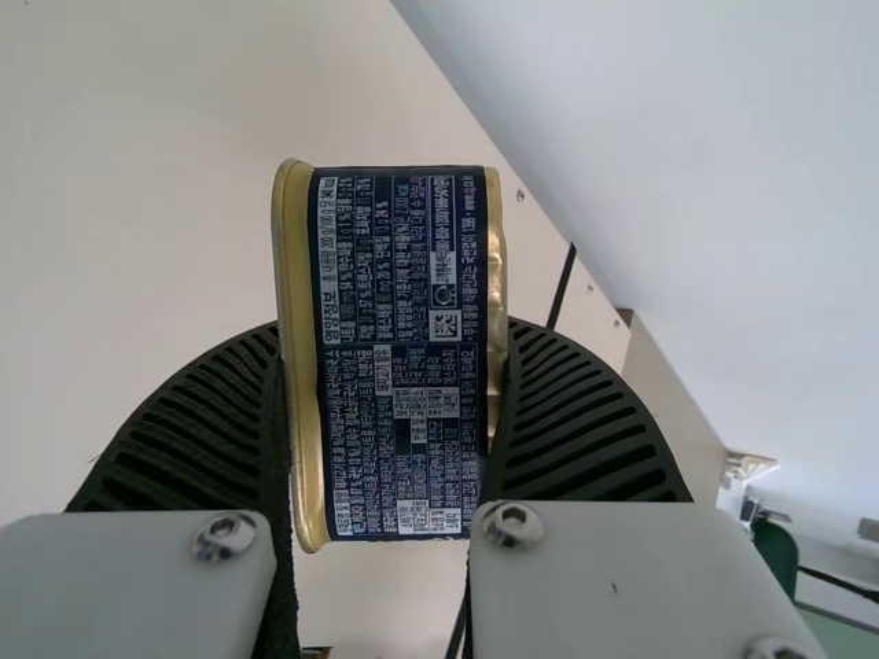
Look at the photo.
1. What distance is the can from the camera at?
0.111m
2. Before I do anything, I need to know how wide the can is.
0.047m
3. Could you tell me how long the can is in the real world?
0.081m
